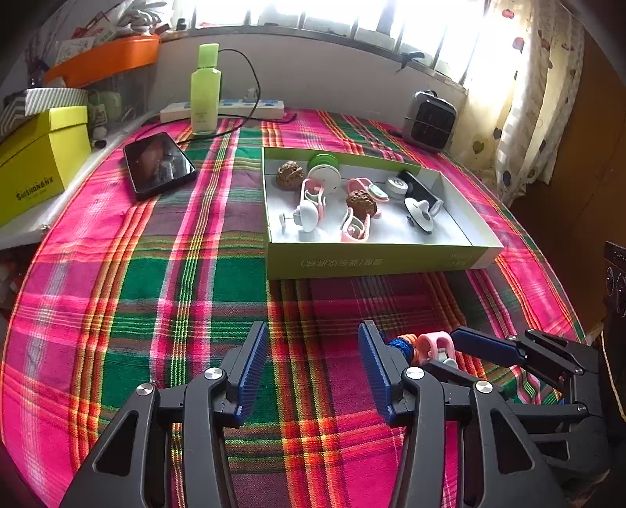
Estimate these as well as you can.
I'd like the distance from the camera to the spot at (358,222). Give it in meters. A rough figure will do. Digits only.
0.20
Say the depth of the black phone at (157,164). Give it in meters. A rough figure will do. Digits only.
0.22
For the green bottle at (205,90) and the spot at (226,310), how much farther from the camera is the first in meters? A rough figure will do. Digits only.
0.12
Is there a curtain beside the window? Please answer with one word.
Yes
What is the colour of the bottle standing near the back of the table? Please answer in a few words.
Light green.
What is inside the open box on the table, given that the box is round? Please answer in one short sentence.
The open box is rectangular rather than round, and it holds several small objects, including brown, rough-textured balls.
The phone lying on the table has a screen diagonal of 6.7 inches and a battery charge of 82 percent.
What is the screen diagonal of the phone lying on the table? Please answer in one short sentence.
The screen diagonal of the phone is 6.7 inches.
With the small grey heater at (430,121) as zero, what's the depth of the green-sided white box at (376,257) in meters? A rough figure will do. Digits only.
-0.24
